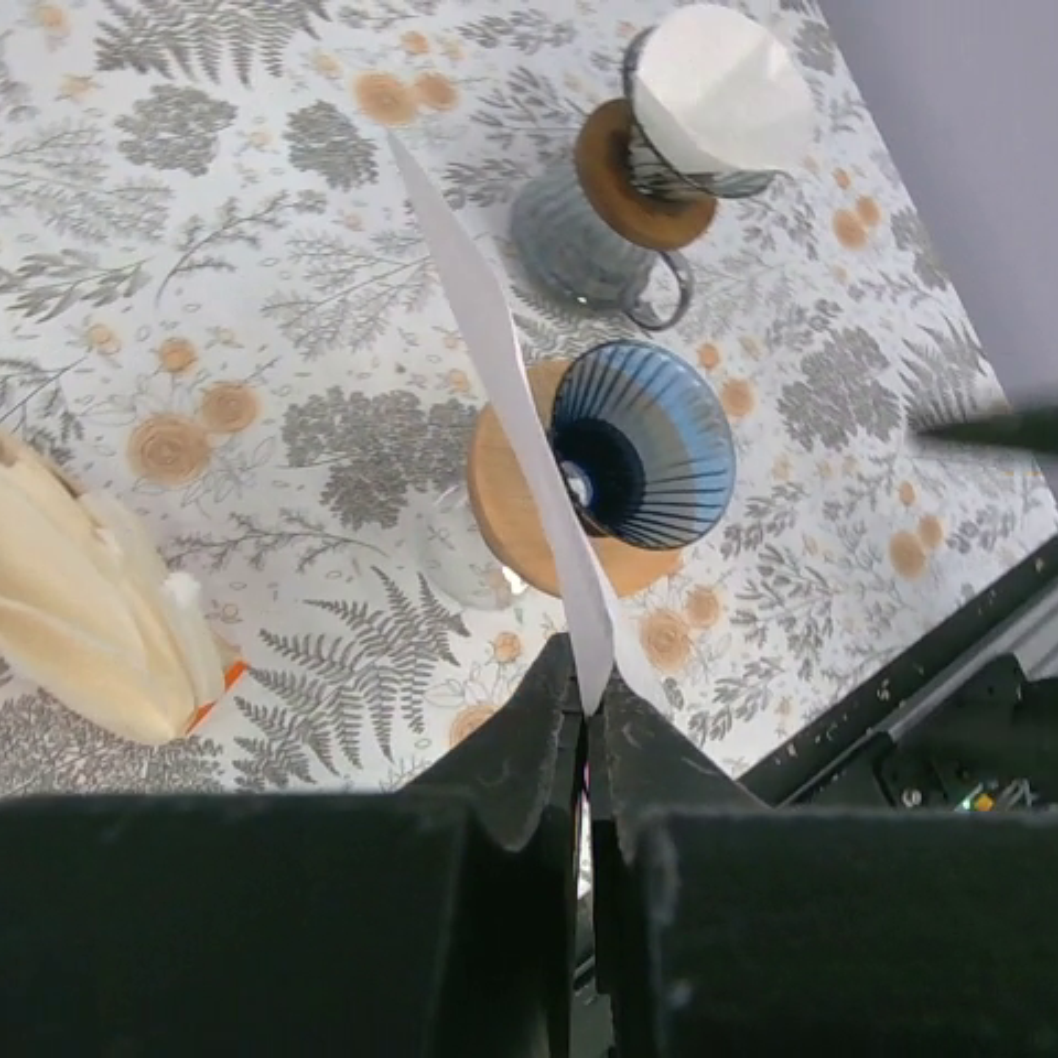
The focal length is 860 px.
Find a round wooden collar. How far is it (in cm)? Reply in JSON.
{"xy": [657, 225], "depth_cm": 52.8}
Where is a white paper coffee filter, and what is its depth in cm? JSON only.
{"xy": [719, 87], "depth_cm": 47.2}
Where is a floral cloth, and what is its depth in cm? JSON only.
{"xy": [157, 265], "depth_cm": 48.1}
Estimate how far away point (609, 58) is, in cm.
69.0
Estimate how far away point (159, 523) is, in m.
0.452
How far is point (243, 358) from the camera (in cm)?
49.3
